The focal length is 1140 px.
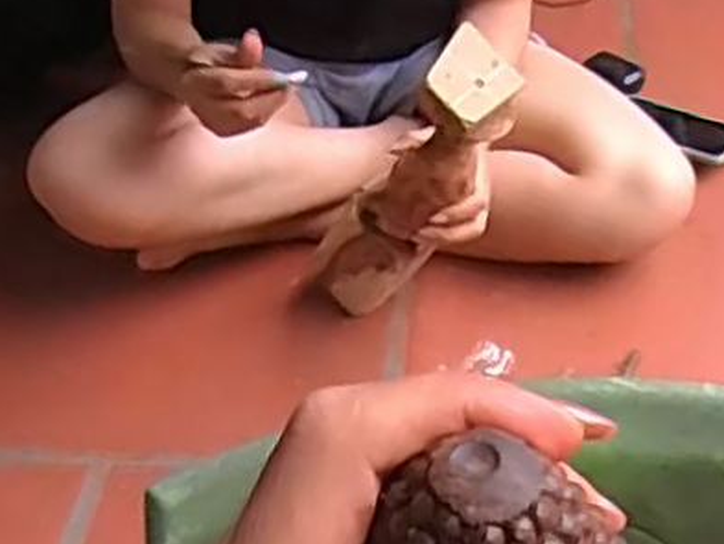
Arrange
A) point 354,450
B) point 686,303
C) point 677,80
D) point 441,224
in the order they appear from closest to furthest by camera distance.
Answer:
point 354,450 < point 441,224 < point 686,303 < point 677,80

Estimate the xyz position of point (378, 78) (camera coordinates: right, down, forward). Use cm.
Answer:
(1.7, -20.2, 118.9)

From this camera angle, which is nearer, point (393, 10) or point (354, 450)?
point (354, 450)

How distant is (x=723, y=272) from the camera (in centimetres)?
109.1

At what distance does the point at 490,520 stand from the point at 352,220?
87.6 cm

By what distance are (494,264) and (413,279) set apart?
0.081m

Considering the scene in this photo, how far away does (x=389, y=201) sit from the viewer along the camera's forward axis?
994 mm

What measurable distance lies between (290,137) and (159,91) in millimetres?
139

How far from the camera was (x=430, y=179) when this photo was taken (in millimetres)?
938

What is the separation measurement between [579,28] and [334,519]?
4.137 feet

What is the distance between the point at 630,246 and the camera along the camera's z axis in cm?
106.7

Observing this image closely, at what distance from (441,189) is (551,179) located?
16.3 centimetres

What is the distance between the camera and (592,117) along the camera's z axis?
3.555ft

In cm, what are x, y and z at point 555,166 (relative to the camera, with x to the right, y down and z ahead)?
(18.2, -9.9, 106.4)

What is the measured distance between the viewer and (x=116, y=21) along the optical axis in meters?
1.133

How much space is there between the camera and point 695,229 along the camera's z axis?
3.737ft

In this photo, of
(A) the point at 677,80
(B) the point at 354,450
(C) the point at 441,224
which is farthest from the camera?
(A) the point at 677,80

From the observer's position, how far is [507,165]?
3.503ft

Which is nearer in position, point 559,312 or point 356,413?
point 356,413

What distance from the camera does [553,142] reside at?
1.072 meters

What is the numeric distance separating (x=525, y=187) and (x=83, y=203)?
403 millimetres

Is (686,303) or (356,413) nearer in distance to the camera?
(356,413)

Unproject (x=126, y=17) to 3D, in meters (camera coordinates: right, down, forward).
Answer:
(-0.231, -0.250, 1.131)
